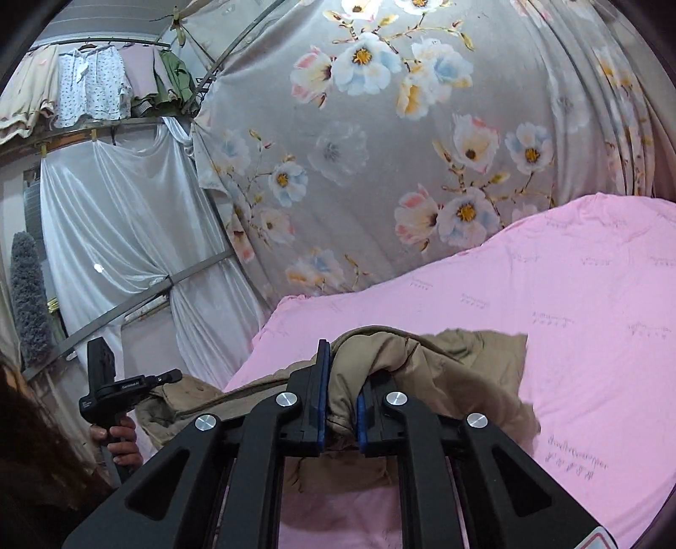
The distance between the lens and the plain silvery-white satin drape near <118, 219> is 65.1 centimeters.
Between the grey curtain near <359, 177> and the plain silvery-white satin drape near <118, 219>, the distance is 86.4 centimeters.
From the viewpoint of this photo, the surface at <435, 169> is 72.1 centimeters away.
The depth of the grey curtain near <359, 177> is 81.2 centimeters.
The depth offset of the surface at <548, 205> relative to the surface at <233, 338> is -33.6 centimeters.
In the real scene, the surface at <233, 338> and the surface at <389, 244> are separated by 69.9 centimeters, point to point.
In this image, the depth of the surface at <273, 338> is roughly 95.4 centimeters.
